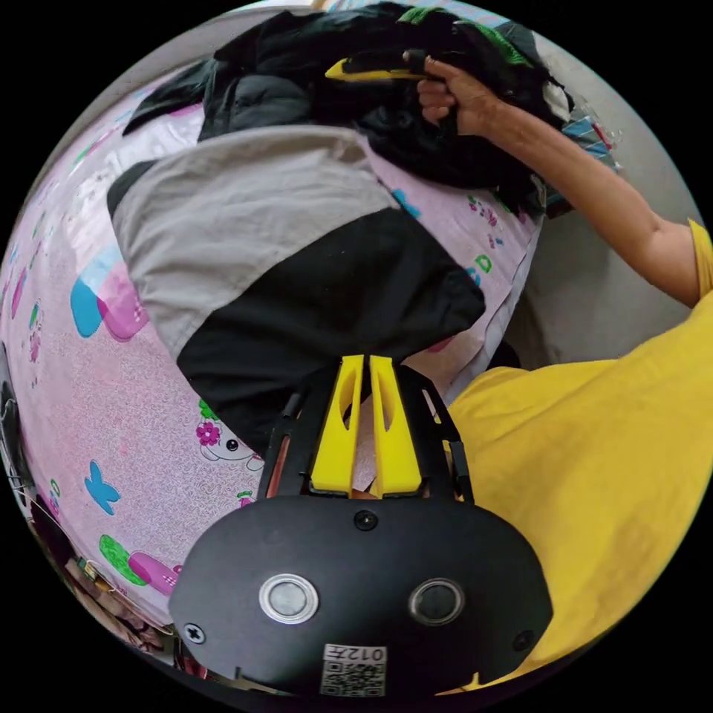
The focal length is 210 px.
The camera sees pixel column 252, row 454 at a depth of 23.2 cm.
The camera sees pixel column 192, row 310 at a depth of 15.9 cm.
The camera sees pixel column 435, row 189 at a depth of 37.5 cm.
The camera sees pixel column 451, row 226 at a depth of 37.5 cm.
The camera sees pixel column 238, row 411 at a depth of 18.4 cm.
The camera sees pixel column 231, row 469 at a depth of 22.0 cm.
